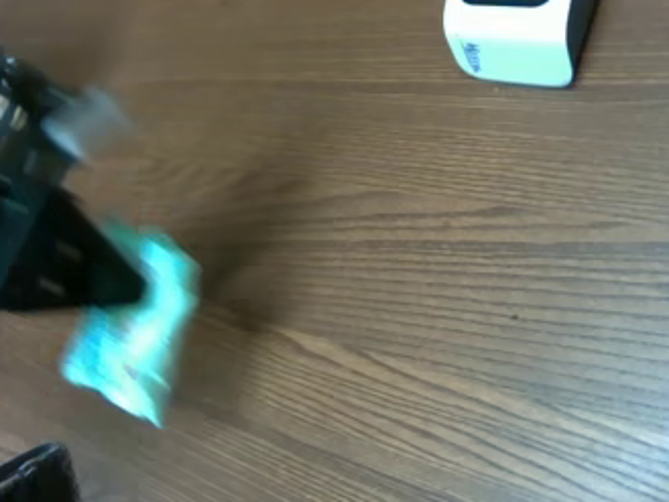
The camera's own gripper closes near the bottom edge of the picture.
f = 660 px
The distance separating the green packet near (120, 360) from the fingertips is 13.5 inches.
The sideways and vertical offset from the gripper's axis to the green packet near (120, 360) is 6.5 inches to the left and 6.3 inches down.
